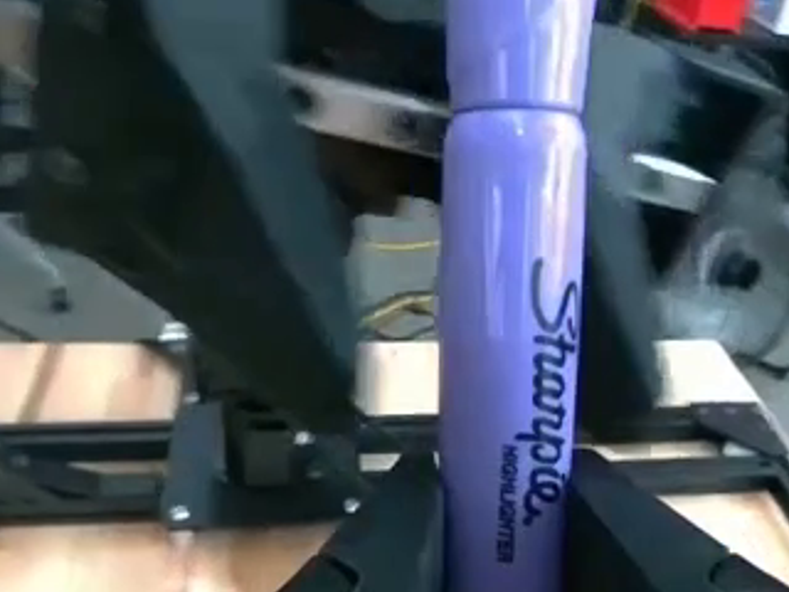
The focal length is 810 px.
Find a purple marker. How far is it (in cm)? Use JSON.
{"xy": [509, 297], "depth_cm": 8.9}
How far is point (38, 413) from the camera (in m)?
0.574
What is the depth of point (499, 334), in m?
0.089
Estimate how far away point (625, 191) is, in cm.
12.9
